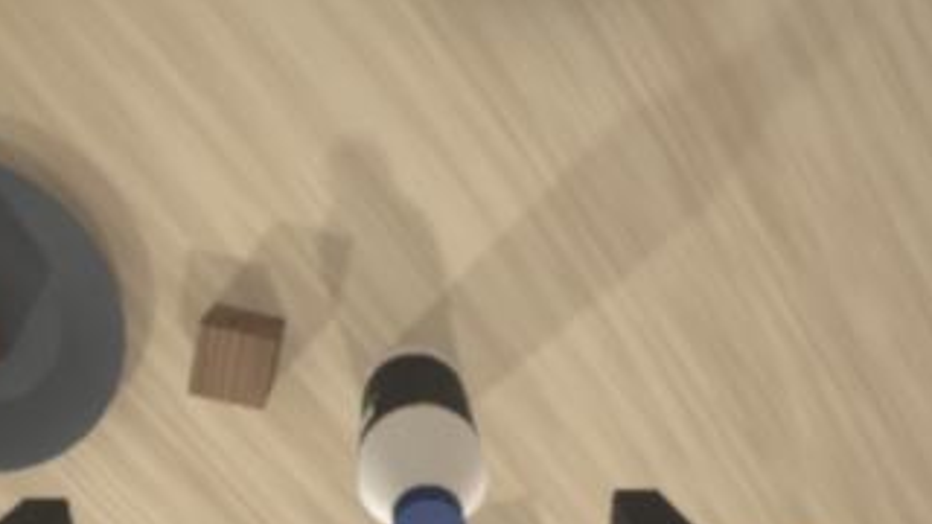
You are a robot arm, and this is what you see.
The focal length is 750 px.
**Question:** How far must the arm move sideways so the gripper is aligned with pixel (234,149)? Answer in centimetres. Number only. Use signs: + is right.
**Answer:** -7.5

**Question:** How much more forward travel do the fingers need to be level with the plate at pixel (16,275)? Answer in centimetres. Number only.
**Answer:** 29.6

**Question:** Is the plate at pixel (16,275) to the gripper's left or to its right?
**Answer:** left

